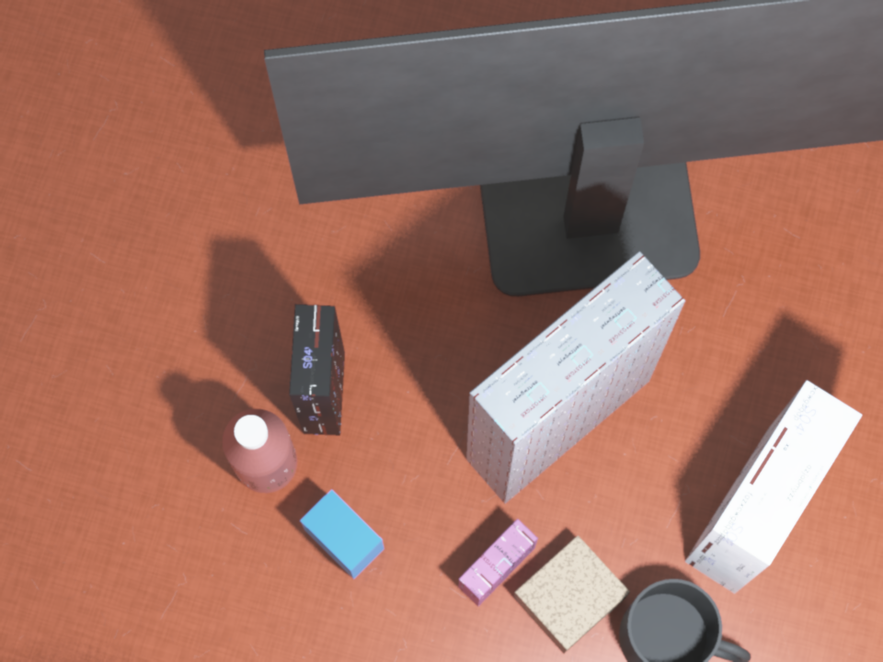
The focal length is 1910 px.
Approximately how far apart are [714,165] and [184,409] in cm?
61.4

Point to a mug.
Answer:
[675, 626]

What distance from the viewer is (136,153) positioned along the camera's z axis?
203.4cm

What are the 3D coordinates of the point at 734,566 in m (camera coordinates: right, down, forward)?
(0.276, 0.222, 1.800)

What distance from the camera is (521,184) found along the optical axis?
2.013 meters

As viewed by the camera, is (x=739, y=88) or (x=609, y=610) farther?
(x=609, y=610)

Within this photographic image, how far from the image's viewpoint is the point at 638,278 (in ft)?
5.485

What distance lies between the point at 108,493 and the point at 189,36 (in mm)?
505

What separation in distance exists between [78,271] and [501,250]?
1.455ft

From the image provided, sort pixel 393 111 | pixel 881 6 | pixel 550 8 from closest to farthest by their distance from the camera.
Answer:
1. pixel 881 6
2. pixel 393 111
3. pixel 550 8

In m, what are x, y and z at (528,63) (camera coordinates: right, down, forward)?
(0.073, -0.223, 1.594)

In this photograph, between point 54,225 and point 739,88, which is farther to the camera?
point 54,225

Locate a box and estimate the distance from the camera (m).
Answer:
(317, 370), 1.782 m

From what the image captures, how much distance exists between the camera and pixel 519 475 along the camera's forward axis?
6.011 ft

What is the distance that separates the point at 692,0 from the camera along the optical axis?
2076 mm

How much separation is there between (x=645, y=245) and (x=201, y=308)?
1.533ft

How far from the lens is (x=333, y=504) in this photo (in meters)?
1.872

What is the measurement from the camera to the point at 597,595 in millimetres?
1863

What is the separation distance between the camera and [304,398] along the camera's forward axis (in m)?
1.791
